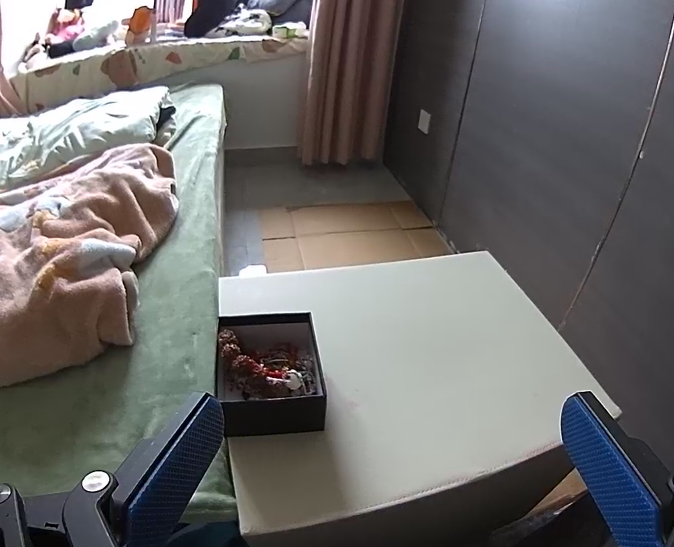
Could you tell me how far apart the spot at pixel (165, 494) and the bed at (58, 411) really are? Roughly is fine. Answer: Just about 41 cm.
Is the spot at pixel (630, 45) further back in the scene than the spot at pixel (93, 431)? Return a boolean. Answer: True
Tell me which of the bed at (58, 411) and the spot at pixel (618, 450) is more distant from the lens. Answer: The more distant is the bed at (58, 411).
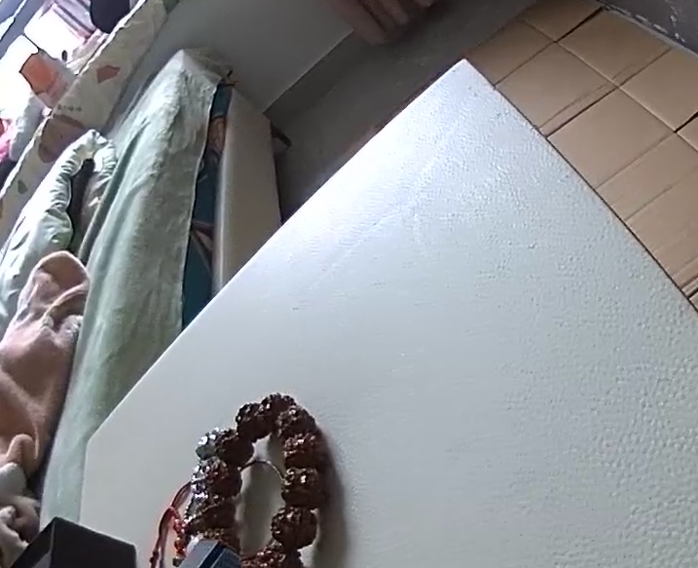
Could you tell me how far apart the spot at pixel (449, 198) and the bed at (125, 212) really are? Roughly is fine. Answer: Just about 73 cm.
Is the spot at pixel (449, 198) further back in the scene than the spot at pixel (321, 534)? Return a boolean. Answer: True
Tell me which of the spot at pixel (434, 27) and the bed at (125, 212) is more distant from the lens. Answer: The more distant is the spot at pixel (434, 27).
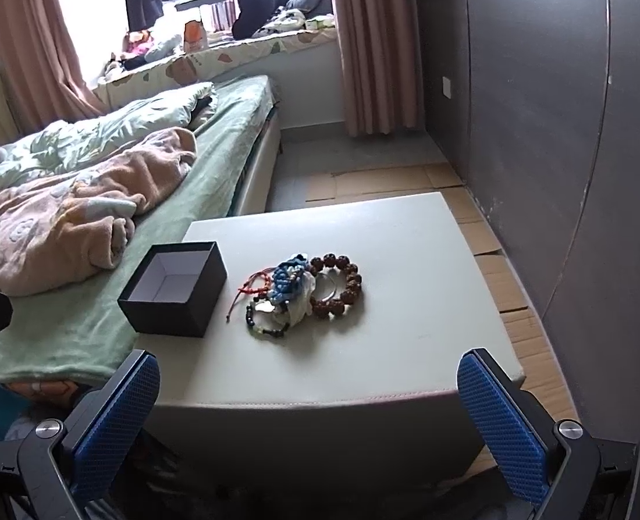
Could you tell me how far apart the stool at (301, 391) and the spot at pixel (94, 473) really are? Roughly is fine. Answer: Just about 29 cm.
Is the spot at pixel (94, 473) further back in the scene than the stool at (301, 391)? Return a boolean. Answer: False
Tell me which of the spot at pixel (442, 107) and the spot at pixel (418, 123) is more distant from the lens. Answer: The more distant is the spot at pixel (418, 123).
